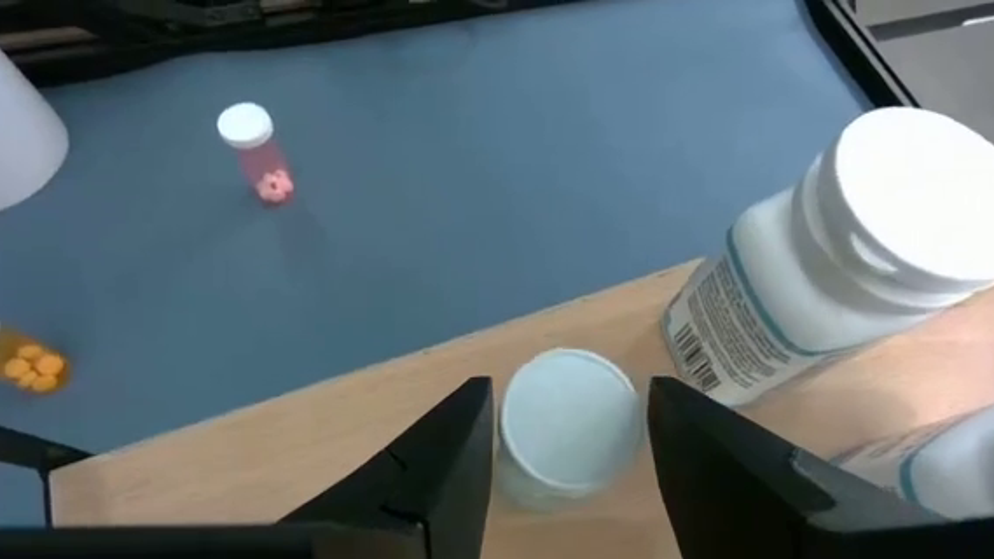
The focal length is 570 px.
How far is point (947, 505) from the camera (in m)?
0.10
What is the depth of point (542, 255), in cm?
35.5
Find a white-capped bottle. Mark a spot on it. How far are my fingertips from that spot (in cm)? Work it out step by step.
Where the fingertips would meet: at (582, 409), depth ≈ 10.9 cm
White-capped bottle: at (897, 233), depth ≈ 10.1 cm
Ahead = object depth − fingertip depth = 10.1 − 10.9 = -0.8 cm
Right of the fingertips ≈ 5.6 cm
Down from the fingertips ≈ -3.3 cm
Total distance = √(ahead² + right² + down²) = √((-0.8)² + 5.6² + (-3.3)²) = 6.5 cm
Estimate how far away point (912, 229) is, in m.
0.10
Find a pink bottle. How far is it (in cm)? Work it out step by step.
Position in the image: (245, 124)
Opposite edges: (234, 104), (283, 201)
Size in pixels = √((283 − 234)² + (201 − 104)²) = 109 px
Physical size ≈ 6.3 cm
Distance = focal length × physical size / size in pixels = 570 × 6.3 / 109 = 32.9 cm
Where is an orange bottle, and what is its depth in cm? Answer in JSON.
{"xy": [16, 358], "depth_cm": 27.2}
